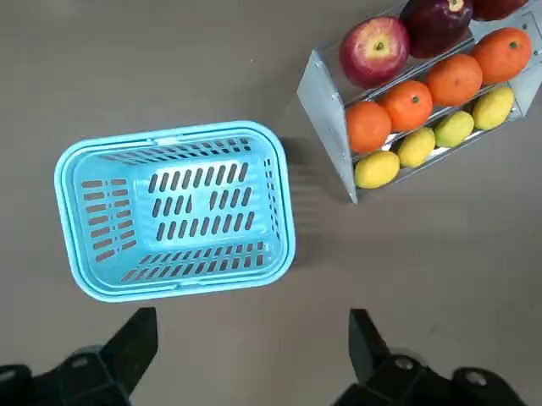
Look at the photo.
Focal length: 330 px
Find the distance between point (505,51) and the camera. In cm, please. Format: JSON
Answer:
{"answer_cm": 45.5}
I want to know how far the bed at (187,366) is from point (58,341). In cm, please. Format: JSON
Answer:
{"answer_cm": null}
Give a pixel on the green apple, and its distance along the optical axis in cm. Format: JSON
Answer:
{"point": null, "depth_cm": null}
Would point (175,119) be farther from the viewpoint than point (102,350)? Format: JSON
Answer:
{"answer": true}
